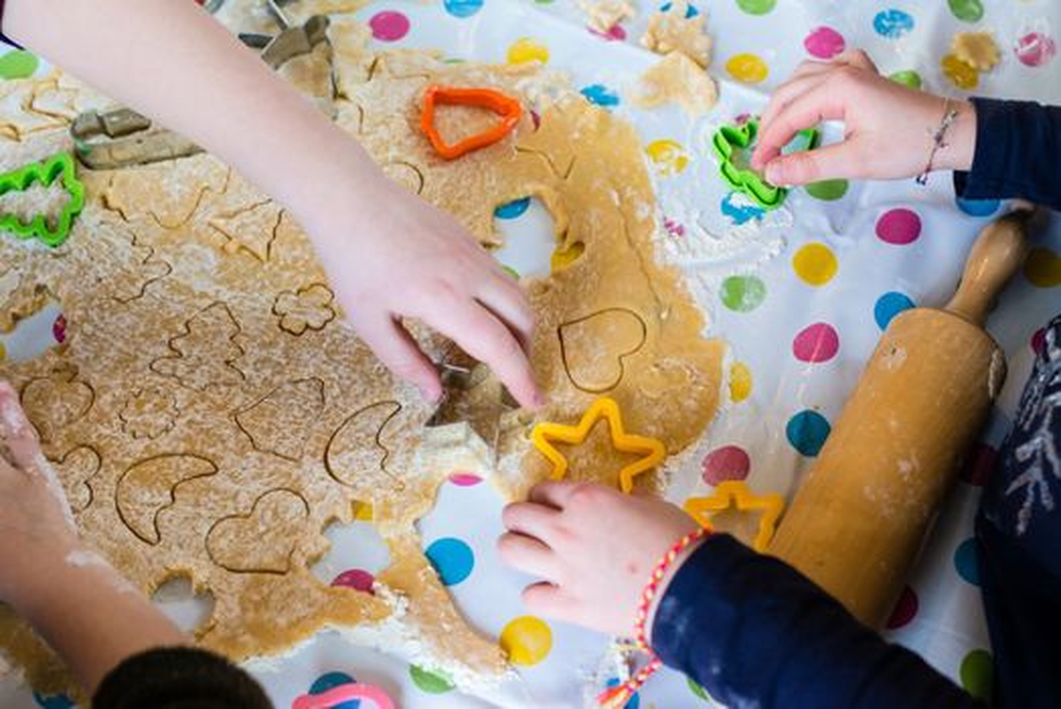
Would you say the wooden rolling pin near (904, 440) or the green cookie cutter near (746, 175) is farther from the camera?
the green cookie cutter
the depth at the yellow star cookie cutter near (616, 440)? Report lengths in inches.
35 inches
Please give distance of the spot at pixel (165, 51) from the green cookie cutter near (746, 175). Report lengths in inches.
13 inches
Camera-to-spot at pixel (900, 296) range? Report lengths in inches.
37 inches
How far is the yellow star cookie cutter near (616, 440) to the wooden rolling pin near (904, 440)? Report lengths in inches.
6 inches
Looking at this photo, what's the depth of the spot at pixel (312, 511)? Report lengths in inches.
34 inches
